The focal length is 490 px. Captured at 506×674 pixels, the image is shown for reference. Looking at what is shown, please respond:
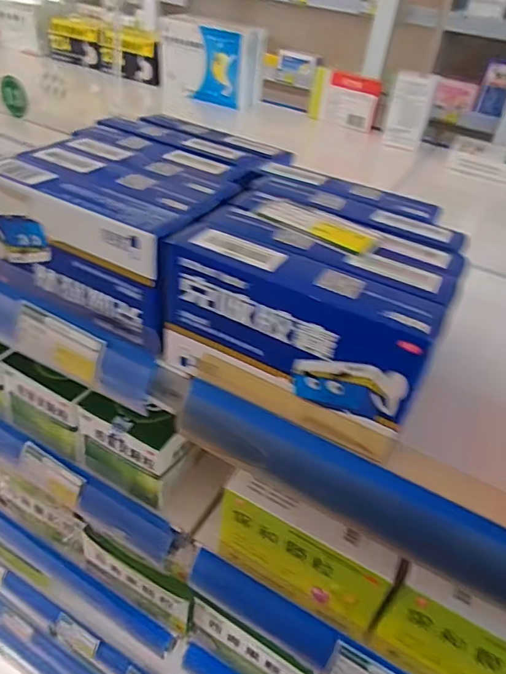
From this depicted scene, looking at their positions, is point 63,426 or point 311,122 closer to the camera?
point 63,426

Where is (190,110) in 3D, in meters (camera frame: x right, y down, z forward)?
(-0.107, -0.388, 0.839)

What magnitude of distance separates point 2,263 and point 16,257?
0.02 m

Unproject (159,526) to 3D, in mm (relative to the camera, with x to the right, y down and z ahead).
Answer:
(-77, 156, 404)

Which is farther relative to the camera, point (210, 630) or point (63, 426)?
point (210, 630)

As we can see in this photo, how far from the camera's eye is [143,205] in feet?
0.92

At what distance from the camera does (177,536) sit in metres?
0.40

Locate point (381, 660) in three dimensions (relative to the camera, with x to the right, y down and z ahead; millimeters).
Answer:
(88, 222, 338)

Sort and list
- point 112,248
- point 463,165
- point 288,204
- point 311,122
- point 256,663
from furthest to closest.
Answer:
point 311,122, point 463,165, point 256,663, point 288,204, point 112,248

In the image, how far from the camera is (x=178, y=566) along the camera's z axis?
15.86 inches

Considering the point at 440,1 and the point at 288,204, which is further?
the point at 440,1

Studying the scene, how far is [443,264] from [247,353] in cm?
11.5

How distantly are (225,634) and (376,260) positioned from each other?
40.8 cm

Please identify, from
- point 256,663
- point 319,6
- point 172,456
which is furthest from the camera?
point 319,6

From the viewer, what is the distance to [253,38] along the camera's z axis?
750 millimetres

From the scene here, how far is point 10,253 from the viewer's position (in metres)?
0.32

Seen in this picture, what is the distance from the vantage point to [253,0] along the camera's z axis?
65.06 inches

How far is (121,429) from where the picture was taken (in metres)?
0.39

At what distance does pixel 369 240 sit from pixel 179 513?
0.28 m

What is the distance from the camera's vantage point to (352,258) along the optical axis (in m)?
0.25

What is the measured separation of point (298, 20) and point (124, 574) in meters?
1.68

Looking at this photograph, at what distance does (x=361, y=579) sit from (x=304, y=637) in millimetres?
99

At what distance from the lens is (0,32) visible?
3.233 feet
